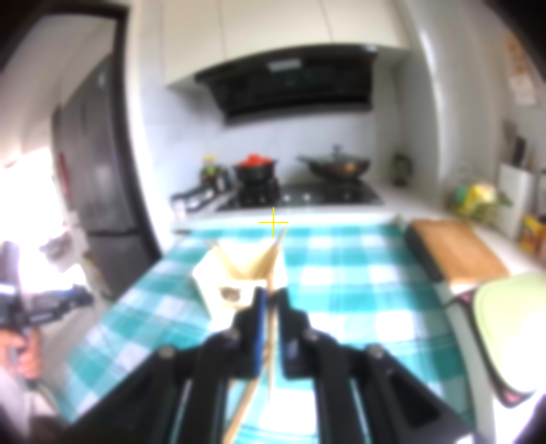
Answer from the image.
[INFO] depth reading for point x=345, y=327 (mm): 364
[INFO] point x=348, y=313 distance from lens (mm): 393
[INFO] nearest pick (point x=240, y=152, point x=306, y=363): point x=306, y=363
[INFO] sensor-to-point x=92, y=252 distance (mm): 1273
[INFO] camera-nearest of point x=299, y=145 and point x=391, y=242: point x=391, y=242
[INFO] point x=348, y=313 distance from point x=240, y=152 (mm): 1210
